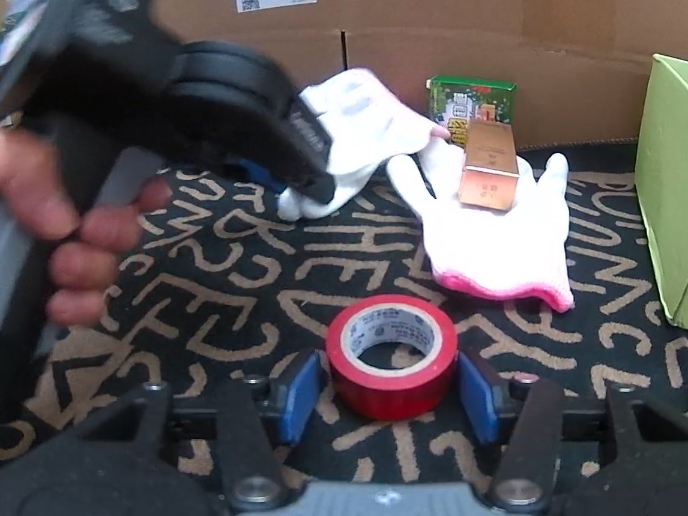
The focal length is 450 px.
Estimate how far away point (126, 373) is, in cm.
15.9
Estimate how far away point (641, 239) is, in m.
0.23
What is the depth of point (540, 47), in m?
0.28
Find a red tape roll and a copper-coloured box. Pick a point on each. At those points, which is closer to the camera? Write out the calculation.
Red tape roll: at (392, 356), depth ≈ 15.4 cm
Copper-coloured box: at (491, 164), depth ≈ 24.4 cm
Comparison: 15.4 < 24.4
Answer: red tape roll
